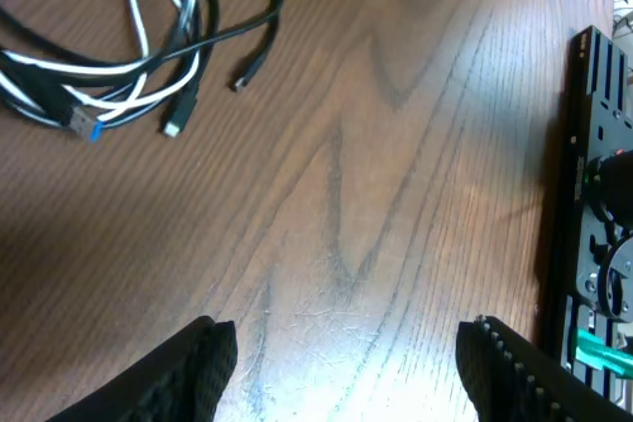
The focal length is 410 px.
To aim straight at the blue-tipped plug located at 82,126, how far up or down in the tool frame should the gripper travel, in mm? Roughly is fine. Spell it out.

Fifteen millimetres up.

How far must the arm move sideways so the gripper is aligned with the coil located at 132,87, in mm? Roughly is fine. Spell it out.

One hundred thirteen millimetres left.

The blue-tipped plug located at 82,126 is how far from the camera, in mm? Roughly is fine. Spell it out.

One hundred ninety-seven millimetres.

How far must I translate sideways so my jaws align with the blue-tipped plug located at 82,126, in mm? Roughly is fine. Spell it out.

One hundred twenty-eight millimetres left.

